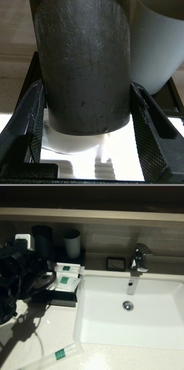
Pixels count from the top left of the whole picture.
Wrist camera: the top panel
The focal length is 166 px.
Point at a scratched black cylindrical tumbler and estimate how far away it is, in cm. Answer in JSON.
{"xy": [85, 64], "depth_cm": 8.7}
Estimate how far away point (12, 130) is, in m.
0.080
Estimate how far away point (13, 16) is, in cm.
24.0
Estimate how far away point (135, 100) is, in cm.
10.3
